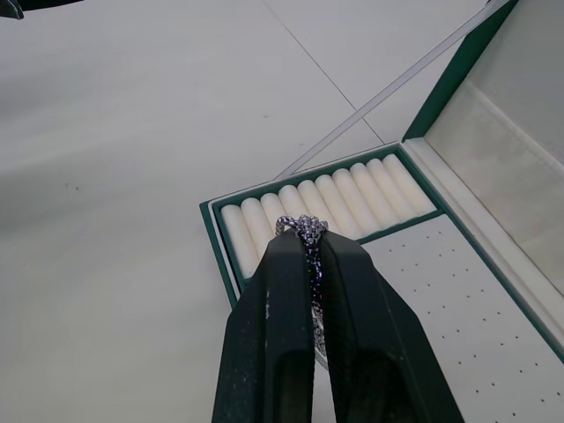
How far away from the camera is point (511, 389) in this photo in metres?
0.175

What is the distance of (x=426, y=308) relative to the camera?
198 mm

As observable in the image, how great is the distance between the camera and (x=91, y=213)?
0.306 meters

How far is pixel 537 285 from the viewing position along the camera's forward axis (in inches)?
8.03

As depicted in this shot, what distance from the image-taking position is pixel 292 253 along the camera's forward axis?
7.8 centimetres

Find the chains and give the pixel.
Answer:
(302, 228)

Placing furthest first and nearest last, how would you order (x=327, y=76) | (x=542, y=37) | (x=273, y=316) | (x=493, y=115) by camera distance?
(x=327, y=76) > (x=493, y=115) > (x=542, y=37) > (x=273, y=316)

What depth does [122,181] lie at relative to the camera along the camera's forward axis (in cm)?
32.6

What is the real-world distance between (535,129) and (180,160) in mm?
284

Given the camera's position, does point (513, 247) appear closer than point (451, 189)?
Yes

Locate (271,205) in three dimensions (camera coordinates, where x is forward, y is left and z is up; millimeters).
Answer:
(244, 6, 3)

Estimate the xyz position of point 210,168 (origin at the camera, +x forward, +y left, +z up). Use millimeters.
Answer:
(333, 68, 41)

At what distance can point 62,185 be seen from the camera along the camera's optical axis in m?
0.324

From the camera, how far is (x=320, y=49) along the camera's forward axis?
441mm

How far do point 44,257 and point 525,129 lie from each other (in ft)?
1.177

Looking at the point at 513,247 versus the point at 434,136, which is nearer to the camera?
the point at 513,247

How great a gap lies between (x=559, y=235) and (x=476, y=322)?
68 mm

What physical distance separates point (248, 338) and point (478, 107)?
0.740 feet
